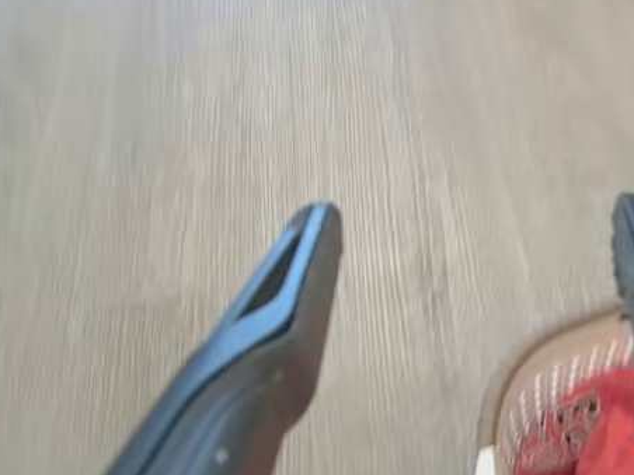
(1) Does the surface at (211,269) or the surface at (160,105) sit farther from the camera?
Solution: The surface at (160,105), it's more distant.
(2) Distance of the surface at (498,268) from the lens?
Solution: I'd say 22.1 inches.
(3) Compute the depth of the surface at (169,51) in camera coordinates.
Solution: Roughly 29.7 inches from the viewpoint.
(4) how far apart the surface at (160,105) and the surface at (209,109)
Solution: About 2.0 inches apart.
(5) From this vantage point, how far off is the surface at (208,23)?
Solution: The depth is 29.8 inches.
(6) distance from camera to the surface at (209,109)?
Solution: About 27.9 inches from the camera.
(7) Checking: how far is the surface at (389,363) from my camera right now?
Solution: The depth is 21.7 inches.
